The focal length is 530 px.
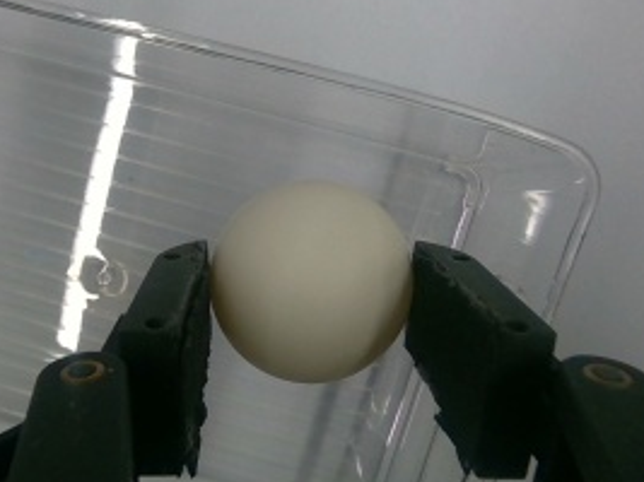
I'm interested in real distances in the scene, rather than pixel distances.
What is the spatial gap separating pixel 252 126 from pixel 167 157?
35 mm

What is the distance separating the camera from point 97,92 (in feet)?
0.641

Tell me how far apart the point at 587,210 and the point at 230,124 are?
13.9 cm

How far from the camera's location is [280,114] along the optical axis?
0.656 ft

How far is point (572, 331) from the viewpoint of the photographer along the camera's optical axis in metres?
0.216

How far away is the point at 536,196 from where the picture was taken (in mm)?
208

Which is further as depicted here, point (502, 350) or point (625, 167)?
point (625, 167)

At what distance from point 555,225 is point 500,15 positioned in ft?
0.264

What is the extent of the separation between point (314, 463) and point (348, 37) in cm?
17.2

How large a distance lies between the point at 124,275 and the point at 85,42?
9.3 centimetres

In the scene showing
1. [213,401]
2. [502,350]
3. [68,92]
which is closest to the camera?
[502,350]

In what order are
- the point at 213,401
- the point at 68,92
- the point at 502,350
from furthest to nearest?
the point at 213,401 > the point at 68,92 > the point at 502,350

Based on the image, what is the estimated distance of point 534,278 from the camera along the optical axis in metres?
0.212

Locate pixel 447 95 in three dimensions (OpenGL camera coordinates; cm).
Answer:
(4.6, 5.4, -20.2)

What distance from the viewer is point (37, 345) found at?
0.210m

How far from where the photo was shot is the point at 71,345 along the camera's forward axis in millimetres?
210

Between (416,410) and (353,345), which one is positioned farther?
(416,410)

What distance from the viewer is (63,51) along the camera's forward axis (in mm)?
194

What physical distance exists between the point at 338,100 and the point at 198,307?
136 mm

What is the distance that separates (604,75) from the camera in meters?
0.202

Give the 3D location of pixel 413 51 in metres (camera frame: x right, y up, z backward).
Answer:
(0.033, 0.070, -0.199)

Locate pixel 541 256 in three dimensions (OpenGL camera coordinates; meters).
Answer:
(0.083, -0.006, -0.211)

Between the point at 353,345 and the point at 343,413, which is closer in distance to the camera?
the point at 353,345
